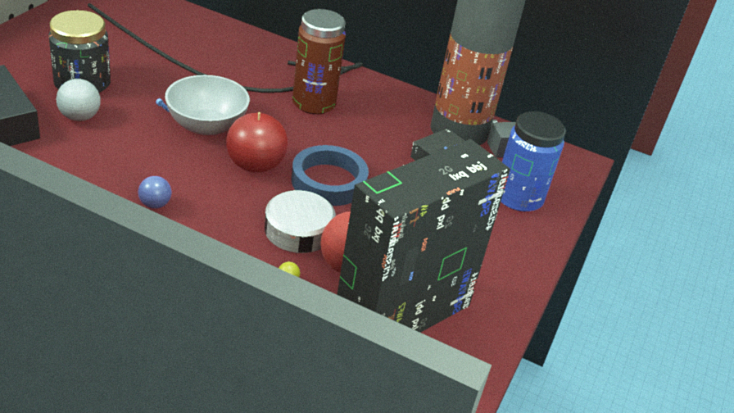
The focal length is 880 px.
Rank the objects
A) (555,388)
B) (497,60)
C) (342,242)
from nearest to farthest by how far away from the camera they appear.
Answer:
(342,242) → (497,60) → (555,388)

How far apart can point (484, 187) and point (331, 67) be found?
431 millimetres

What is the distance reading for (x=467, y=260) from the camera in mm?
951

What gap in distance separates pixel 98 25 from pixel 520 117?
23.13 inches

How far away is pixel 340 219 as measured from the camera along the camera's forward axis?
100.8cm

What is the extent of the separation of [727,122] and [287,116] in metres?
1.94

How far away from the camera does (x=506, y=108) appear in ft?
5.12

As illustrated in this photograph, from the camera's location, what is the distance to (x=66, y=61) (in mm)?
1199

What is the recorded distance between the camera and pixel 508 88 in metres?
1.54

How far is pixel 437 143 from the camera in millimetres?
1222

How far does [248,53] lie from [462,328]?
2.063 ft

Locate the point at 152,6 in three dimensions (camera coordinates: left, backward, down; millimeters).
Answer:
(360, -1472, -337)

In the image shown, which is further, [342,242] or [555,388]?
[555,388]

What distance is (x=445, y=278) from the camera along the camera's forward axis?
0.94 m

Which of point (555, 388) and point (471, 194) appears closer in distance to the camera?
point (471, 194)

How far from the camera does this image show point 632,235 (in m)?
2.25

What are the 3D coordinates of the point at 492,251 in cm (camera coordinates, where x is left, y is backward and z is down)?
(-15.9, -110.4, 5.6)

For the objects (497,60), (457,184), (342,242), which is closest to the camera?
(457,184)

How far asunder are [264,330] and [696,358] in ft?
5.45

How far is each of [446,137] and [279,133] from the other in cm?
25.0

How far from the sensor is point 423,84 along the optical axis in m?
1.61

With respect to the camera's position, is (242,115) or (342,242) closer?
(342,242)

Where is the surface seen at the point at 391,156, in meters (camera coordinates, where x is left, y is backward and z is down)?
(-0.034, -1.232, -0.071)
